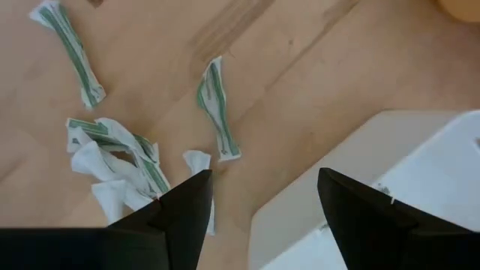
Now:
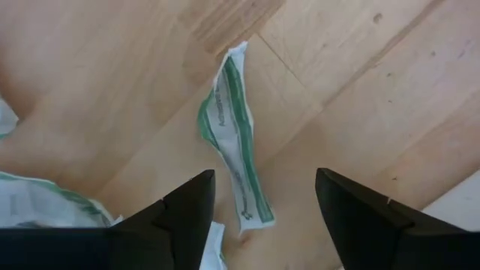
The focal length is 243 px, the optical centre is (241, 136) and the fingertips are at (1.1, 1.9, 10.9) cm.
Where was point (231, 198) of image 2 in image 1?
[215, 141]
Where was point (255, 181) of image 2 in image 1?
[227, 130]
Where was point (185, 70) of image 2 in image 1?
[189, 71]
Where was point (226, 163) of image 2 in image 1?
[212, 120]
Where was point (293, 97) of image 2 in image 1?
[249, 85]
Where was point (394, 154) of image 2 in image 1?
[309, 118]
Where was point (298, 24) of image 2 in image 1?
[249, 47]
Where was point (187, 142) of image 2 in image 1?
[190, 109]
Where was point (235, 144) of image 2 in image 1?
[216, 109]
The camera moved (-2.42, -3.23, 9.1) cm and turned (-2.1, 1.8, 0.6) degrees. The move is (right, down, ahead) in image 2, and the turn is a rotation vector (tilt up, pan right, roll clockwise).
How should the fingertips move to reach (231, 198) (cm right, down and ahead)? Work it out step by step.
Same point in image 1: (215, 141)
Lens distortion: small
With the camera's turn undone = (215, 141) rotated by (2.1, -1.8, -0.6) degrees = (207, 132)
Disparity in y = 132 - 198 = -66 px
Pixels from centre = 132 - 136 = -4 px
Depth = (focal length * move down - pixels from centre * move ahead) / disparity = (243 * (-3.23) - (-4) * 9.1) / (-66) = (-784.89 - (-36.4)) / (-66) = -748.49 / (-66) = 11.3 cm
Right of the camera = (x - centre x) * depth / focal length = (231 - 241) * 11.3 / 243 = -0.5 cm
Down from the camera = (y - centre y) * depth / focal length = (198 - 136) * 11.3 / 243 = 2.9 cm
Offset = (right, down, depth) - fingertips = (-0.5, 2.9, 11.3) - (1.1, 1.9, 10.9) = (-1.6, 1.0, 0.4) cm
Between the fingers? maybe
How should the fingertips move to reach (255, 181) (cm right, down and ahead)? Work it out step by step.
Same point in image 1: (227, 130)
Lens distortion: small
With the camera's turn undone = (227, 130) rotated by (2.1, -1.8, -0.6) degrees = (219, 121)
Disparity in y = 121 - 181 = -60 px
Pixels from centre = 121 - 136 = -15 px
Depth = (focal length * move down - pixels from centre * move ahead) / disparity = (243 * (-3.23) - (-15) * 9.1) / (-60) = (-784.89 - (-136.5)) / (-60) = -648.39 / (-60) = 10.8 cm
Right of the camera = (x - centre x) * depth / focal length = (255 - 241) * 10.8 / 243 = 0.6 cm
Down from the camera = (y - centre y) * depth / focal length = (181 - 136) * 10.8 / 243 = 2.0 cm
Offset = (right, down, depth) - fingertips = (0.6, 2.0, 10.8) - (1.1, 1.9, 10.9) = (-0.5, 0.1, -0.1) cm
Between the fingers? yes
